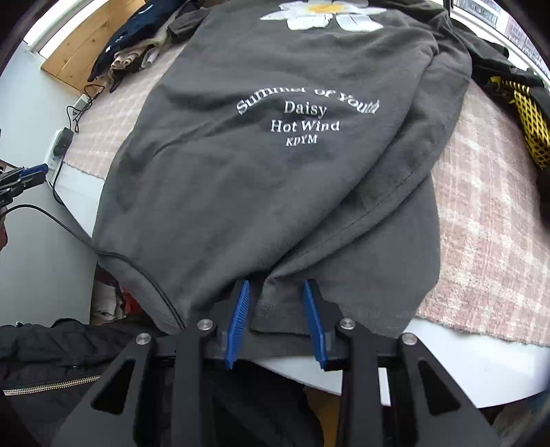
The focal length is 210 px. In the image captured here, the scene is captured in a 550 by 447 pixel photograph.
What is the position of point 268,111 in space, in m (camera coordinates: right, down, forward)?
(-0.005, -0.089, 0.144)

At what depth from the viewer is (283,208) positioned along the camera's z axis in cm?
12.6

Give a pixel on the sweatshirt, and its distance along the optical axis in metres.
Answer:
(275,179), 0.135 metres

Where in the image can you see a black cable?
[137,264]

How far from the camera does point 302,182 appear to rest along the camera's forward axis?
0.13 metres

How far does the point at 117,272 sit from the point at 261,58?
244 millimetres

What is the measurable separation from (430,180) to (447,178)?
0.02 metres

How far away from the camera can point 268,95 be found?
0.469 feet

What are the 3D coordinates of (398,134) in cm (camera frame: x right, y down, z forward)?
(8.4, -6.4, 11.5)

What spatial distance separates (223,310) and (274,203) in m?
0.07

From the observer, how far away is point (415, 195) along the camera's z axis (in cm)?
11.5

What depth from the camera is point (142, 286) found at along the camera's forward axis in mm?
137

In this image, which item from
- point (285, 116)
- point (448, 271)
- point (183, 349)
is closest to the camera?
point (183, 349)

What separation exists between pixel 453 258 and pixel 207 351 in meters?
0.15

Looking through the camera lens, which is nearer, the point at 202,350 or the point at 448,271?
the point at 202,350

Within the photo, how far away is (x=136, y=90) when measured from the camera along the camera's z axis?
23.6 cm

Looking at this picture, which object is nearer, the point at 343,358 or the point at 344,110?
the point at 343,358

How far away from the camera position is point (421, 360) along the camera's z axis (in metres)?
0.05

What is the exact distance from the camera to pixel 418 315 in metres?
0.10
